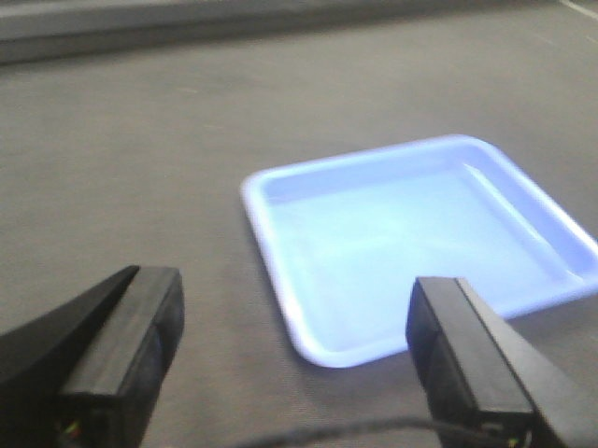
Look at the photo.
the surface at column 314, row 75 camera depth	82 cm
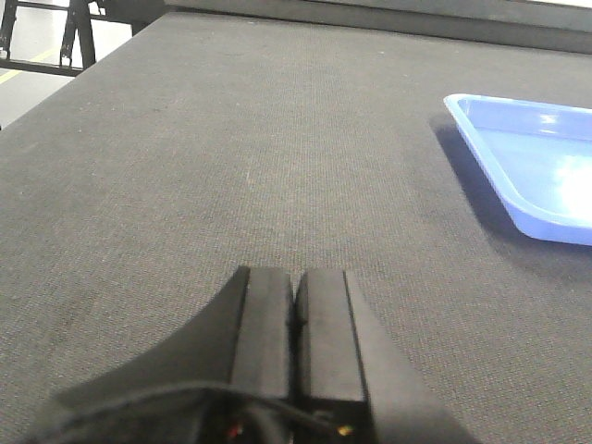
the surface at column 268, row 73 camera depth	63 cm
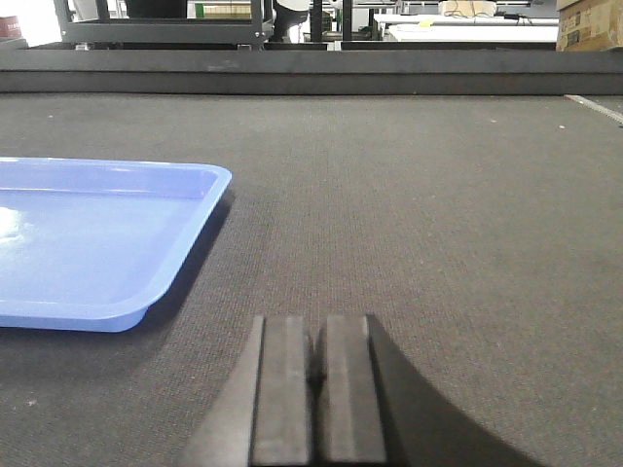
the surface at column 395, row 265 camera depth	39 cm
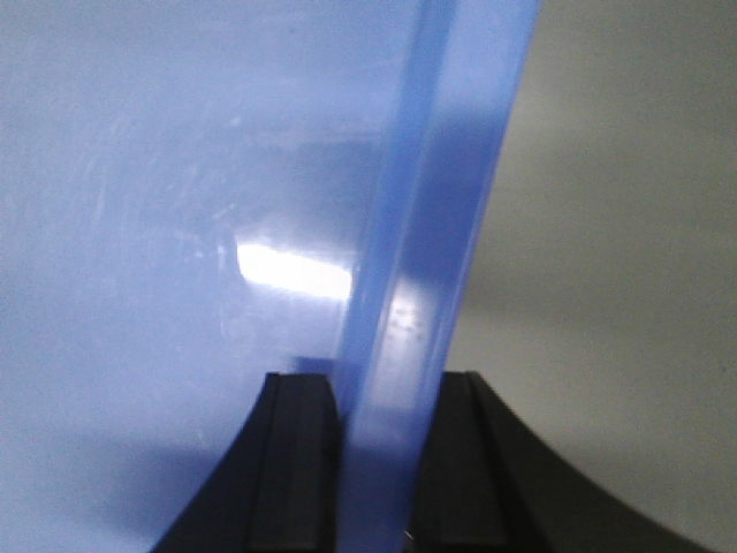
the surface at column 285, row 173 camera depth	15 cm
